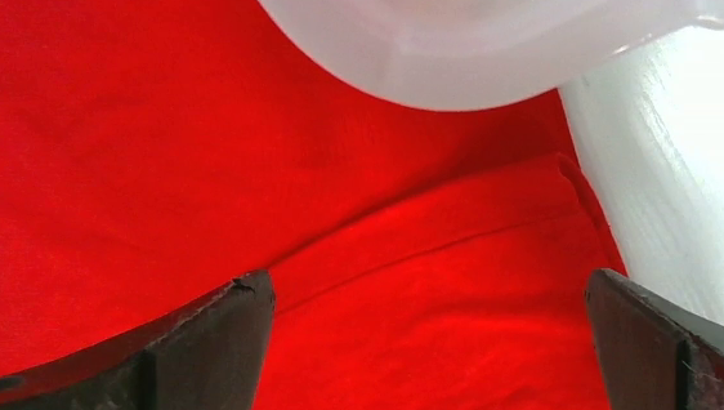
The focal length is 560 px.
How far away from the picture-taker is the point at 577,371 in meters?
0.241

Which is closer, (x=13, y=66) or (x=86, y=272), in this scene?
(x=13, y=66)

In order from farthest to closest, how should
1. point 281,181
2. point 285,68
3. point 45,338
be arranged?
point 45,338, point 281,181, point 285,68

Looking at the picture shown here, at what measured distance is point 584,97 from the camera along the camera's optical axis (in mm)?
189

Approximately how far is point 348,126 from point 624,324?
0.136m

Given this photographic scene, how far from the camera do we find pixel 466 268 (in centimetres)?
23.4

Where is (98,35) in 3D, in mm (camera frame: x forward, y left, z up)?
(237, 104, 68)

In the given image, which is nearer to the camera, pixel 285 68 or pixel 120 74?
pixel 285 68

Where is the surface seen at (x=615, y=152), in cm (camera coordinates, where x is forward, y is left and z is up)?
(19.4, -9.3, 1.9)

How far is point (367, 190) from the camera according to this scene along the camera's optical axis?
0.232 m

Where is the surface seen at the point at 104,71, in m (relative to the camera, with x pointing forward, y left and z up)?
(0.244, 0.104, 0.055)

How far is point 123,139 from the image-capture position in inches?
10.13

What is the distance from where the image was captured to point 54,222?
29.3 centimetres

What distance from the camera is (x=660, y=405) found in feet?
0.312

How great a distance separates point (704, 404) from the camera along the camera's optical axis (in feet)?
0.259

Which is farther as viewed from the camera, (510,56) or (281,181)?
(281,181)

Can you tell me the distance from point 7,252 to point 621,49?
31.2 centimetres

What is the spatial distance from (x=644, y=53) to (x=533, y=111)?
0.041 m

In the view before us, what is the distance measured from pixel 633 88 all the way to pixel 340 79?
106 mm

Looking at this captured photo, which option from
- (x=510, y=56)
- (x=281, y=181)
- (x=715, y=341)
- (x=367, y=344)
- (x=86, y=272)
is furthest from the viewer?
(x=86, y=272)

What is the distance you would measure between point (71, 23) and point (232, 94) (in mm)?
71

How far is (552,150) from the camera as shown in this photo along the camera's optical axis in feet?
0.655

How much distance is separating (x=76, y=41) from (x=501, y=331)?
0.216 m
